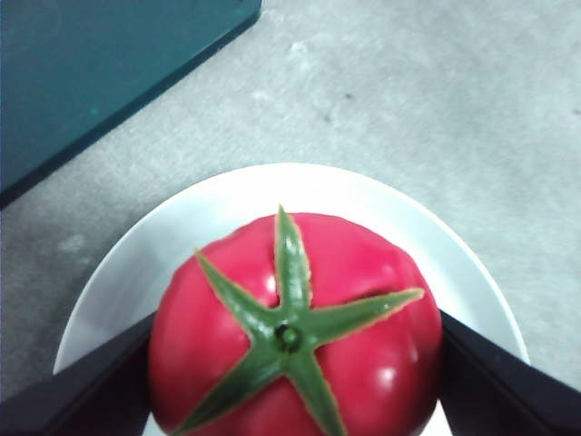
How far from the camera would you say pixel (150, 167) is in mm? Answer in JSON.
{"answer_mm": 207}

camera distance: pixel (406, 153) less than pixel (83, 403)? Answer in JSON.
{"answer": false}

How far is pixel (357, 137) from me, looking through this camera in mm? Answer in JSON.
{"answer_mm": 240}

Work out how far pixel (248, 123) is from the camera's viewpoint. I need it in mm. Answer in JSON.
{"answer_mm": 230}

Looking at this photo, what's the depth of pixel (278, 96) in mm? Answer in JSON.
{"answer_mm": 243}

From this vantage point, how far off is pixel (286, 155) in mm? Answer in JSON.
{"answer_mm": 225}

